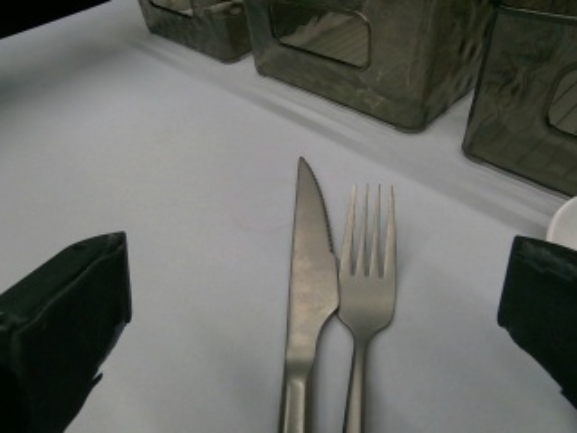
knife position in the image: (307,271)
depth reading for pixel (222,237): 193 millimeters
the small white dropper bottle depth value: no small white dropper bottle visible
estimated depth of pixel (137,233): 202 millimeters
